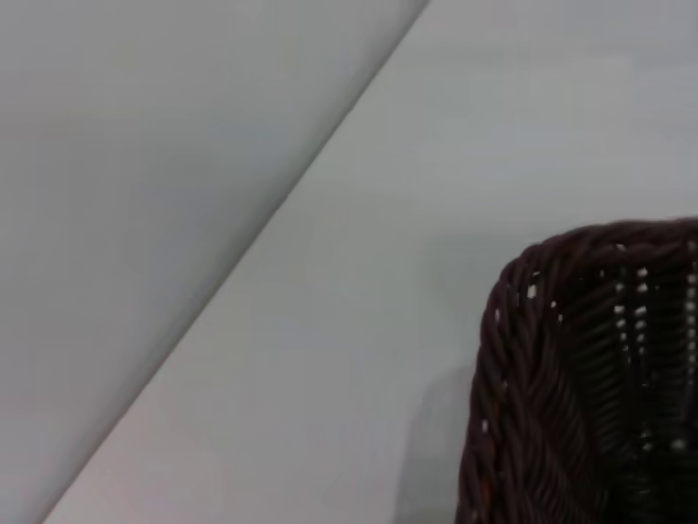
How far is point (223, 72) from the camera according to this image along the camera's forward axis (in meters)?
0.327

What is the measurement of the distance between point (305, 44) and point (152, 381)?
0.202 metres

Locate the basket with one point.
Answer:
(578, 371)

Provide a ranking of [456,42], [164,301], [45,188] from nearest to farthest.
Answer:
[45,188]
[164,301]
[456,42]

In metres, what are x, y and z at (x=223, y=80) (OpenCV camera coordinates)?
(-0.058, -0.091, 0.329)

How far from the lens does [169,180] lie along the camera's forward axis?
12.58 inches

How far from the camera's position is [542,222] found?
34.0 centimetres

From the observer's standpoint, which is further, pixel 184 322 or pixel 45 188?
pixel 184 322

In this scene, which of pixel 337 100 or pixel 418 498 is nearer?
pixel 418 498

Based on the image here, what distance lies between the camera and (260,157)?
0.374 meters

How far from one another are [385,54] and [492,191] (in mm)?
153

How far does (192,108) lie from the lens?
12.47 inches

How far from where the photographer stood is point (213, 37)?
12.35 inches

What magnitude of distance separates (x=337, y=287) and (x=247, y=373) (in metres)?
0.064

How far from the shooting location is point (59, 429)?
1.016ft

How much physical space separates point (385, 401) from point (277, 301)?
0.085 metres

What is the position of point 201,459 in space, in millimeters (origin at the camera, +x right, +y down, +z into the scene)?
(-63, 87, 300)

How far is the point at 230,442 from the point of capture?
0.302 m
